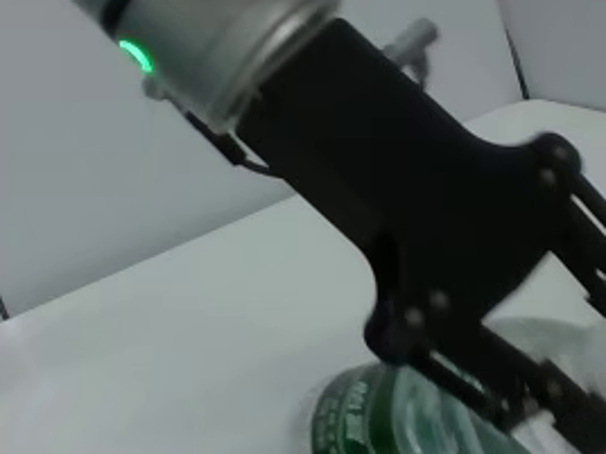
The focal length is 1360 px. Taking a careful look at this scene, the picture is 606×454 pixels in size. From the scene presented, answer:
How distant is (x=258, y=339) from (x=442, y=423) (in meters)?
0.290

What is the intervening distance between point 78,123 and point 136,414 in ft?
0.895

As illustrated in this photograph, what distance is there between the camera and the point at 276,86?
39.3 centimetres

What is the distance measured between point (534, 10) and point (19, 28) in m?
0.354

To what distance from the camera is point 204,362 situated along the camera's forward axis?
74.1 centimetres

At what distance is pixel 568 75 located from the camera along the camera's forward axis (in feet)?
3.128

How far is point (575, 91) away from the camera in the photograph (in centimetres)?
95.2

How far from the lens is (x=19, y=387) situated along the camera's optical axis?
0.791 metres

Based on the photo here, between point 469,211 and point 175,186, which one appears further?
point 175,186

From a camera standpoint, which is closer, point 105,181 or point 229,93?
point 229,93

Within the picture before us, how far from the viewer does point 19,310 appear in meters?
0.928

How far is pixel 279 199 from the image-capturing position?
0.975 metres

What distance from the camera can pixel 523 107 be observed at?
0.997 metres

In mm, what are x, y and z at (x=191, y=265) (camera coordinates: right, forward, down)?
(-73, 897, 25)

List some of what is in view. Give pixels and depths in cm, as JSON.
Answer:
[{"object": "grip", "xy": [446, 211], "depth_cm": 40.0}, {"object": "bottle", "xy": [423, 448], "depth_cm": 46.7}]

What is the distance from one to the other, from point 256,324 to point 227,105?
38.7 centimetres

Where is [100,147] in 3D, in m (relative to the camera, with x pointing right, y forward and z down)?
(-0.136, 0.922, -0.053)
